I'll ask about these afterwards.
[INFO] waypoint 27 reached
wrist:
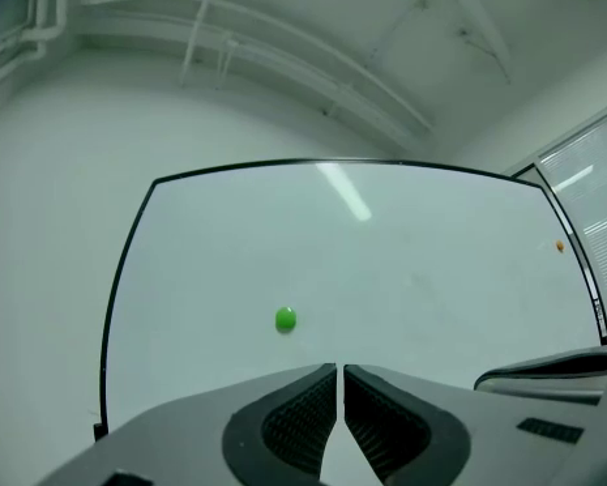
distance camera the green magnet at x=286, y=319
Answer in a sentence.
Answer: The distance between the lens and the green magnet at x=286, y=319 is 0.273 m.
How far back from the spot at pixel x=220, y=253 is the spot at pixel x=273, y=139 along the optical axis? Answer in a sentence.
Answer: The distance from the camera to the spot at pixel x=273, y=139 exceeds that to the spot at pixel x=220, y=253 by 1.114 m.
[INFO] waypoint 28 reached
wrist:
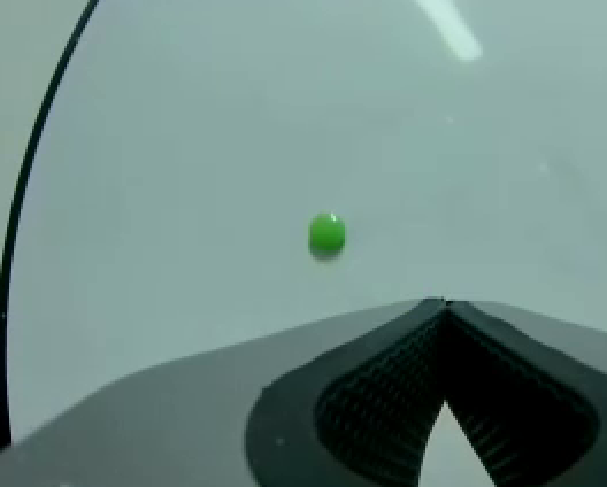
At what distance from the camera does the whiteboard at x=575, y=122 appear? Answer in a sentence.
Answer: The estimated depth of the whiteboard at x=575, y=122 from the camera is 0.252 m.
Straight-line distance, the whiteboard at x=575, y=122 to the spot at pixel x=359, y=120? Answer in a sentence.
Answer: Between the whiteboard at x=575, y=122 and the spot at pixel x=359, y=120, the distance is 0.220 m.
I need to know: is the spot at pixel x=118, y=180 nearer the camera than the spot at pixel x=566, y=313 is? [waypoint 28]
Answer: no
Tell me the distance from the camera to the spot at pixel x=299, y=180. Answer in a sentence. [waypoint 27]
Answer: The camera's distance to the spot at pixel x=299, y=180 comes out to 0.429 m.
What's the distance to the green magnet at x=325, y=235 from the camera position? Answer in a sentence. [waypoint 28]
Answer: The camera depth at the green magnet at x=325, y=235 is 0.301 m.
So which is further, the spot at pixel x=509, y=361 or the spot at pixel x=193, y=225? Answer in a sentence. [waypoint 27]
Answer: Between the spot at pixel x=509, y=361 and the spot at pixel x=193, y=225, the greater distance from the camera belongs to the spot at pixel x=193, y=225.
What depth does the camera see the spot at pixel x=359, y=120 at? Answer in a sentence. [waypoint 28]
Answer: The camera is separated from the spot at pixel x=359, y=120 by 0.312 m.
